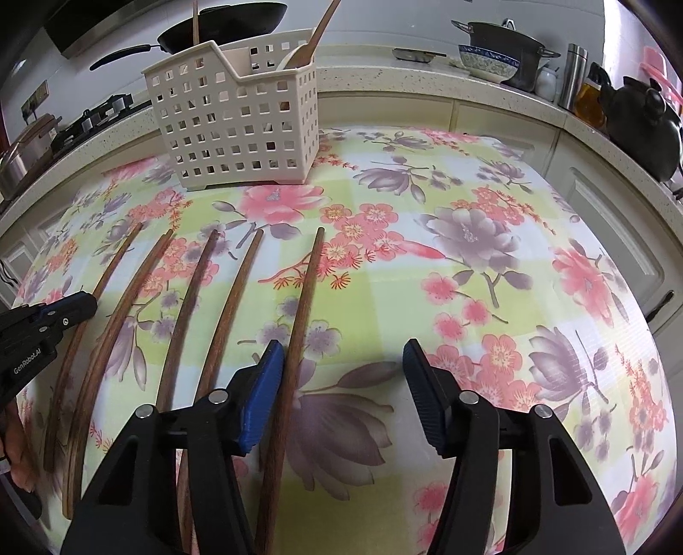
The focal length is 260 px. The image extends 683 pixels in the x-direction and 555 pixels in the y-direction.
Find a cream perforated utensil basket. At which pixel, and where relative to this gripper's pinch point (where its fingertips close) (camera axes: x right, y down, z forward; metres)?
(239, 124), offset (-0.088, -0.169, 0.051)

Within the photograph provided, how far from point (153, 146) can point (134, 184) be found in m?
0.080

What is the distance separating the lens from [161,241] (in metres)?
0.186

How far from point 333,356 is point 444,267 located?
93 millimetres

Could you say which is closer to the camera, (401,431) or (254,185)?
(401,431)

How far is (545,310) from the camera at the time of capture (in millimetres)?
141

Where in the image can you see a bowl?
[487, 59]

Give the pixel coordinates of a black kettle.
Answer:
[640, 119]

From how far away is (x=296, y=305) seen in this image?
148 millimetres

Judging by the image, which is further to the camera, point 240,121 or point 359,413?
point 240,121

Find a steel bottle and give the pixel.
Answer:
(573, 72)

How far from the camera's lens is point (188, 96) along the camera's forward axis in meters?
0.153

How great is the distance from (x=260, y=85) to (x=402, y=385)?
0.222 meters

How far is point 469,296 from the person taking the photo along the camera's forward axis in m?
0.150

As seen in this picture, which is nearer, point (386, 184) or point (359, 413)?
point (359, 413)

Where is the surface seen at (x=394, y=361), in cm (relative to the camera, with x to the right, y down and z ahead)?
(2.6, 4.0, 12.7)

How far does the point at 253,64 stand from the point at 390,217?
0.214 m

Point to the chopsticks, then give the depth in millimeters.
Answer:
[304, 306], 145 millimeters

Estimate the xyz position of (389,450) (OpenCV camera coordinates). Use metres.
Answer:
(0.020, 0.075, 0.099)

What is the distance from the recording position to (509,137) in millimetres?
393

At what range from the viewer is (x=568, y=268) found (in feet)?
0.540

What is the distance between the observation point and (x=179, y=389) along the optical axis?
0.113 m
